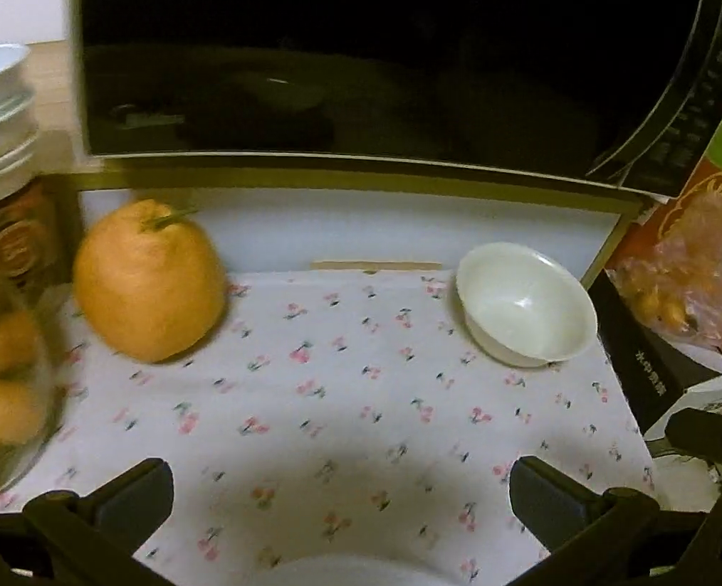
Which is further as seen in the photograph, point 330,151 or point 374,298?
point 374,298

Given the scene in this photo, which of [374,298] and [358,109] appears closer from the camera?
[358,109]

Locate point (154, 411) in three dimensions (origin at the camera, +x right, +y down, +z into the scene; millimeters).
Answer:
(-117, 66, 280)

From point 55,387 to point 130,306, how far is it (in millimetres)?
72

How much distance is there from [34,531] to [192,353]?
24.8 centimetres

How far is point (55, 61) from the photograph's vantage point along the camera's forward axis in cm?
30.6

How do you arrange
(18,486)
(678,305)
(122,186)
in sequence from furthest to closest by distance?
(678,305) > (122,186) > (18,486)

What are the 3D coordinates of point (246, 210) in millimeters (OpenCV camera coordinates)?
(-80, -59, 367)

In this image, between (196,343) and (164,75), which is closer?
(164,75)

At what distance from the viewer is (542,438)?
330 mm

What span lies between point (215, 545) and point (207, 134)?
0.217 m

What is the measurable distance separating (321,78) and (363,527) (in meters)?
0.240

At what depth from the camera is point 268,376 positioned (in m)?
0.318

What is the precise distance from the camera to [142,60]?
23.4 cm

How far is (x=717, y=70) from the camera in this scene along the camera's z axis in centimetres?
29.7

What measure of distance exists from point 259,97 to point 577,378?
0.296 metres

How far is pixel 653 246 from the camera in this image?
1.988 feet

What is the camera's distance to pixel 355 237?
1.333 feet

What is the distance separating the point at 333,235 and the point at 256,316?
3.60 inches

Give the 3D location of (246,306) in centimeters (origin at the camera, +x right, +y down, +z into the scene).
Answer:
(-7.8, 0.8, 35.5)

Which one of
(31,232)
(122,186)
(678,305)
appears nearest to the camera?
(31,232)

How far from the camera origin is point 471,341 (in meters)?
0.380

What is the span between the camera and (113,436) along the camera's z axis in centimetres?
26.1
